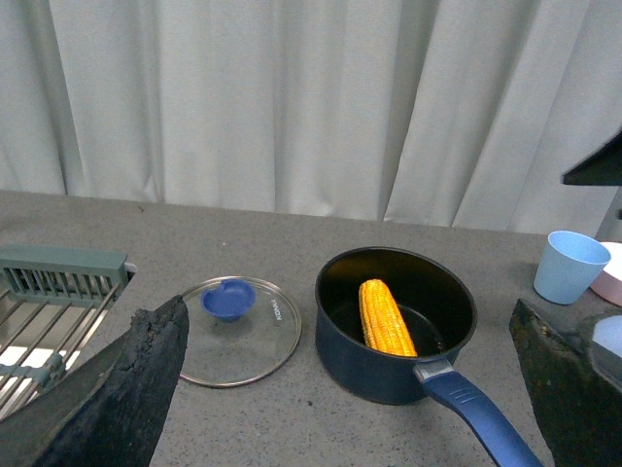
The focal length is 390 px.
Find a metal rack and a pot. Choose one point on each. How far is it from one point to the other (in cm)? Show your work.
Metal rack: pixel (50, 292), depth ≈ 60.6 cm
Pot: pixel (369, 364), depth ≈ 36.7 cm
Gap across the image ≈ 46.8 cm
Depth gap = 60.6 - 36.7 = 23.9 cm
Straight-line distance = √(gap across the image² + depth gap²) = √(46.8² + 23.9²) = 52.5 cm
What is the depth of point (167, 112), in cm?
62.9
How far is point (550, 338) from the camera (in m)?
0.083
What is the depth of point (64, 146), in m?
0.695
